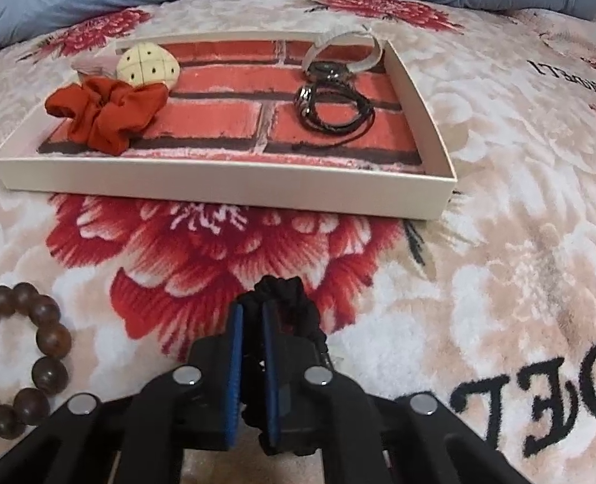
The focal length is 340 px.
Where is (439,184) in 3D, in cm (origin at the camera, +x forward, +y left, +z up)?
(17.6, -7.9, 3.0)

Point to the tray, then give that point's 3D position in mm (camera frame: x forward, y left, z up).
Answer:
(227, 184), at (187, 39, 32)

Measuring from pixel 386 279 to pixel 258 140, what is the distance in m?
0.137

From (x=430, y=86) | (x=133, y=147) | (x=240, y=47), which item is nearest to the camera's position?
(x=133, y=147)

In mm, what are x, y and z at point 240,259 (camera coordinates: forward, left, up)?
(183, 31, -9)

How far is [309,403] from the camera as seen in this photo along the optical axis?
7.1 centimetres

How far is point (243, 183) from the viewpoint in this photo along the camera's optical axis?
0.609 ft

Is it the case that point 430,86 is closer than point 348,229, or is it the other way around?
point 348,229

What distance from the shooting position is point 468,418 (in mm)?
128

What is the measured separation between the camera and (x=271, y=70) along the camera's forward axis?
0.318m

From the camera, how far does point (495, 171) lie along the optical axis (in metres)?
0.231

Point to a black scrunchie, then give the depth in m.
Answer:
[294, 300], 0.132 m

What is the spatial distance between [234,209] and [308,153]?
6.9 centimetres

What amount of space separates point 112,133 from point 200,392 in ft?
0.676

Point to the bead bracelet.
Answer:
(11,356)

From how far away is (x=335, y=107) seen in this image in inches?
10.87

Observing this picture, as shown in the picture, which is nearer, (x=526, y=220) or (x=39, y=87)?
(x=526, y=220)

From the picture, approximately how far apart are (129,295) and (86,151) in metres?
0.147

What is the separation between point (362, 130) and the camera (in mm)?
255

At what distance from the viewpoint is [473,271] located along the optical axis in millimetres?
182
